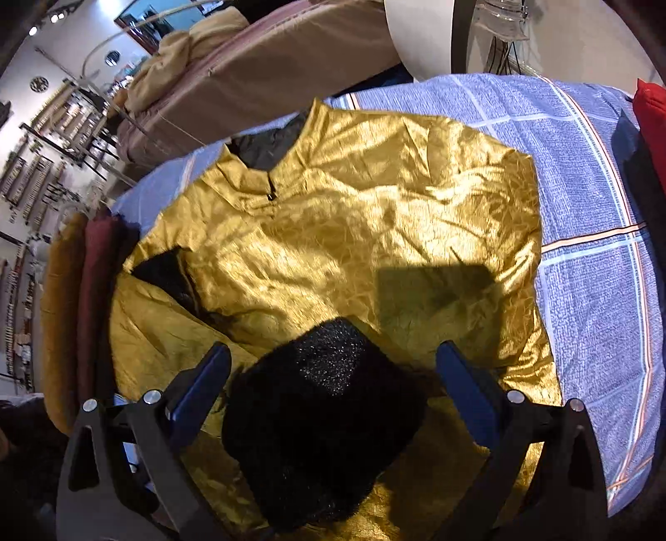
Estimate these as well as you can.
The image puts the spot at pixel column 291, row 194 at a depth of 250 millimeters.
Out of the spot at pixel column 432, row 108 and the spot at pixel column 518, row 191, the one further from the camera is the spot at pixel column 432, row 108.
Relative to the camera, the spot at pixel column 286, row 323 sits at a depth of 216 millimeters.
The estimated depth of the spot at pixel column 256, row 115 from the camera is 927 millimeters.
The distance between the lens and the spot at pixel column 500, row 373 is 150 millimeters.
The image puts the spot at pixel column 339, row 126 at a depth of 234 millimeters.
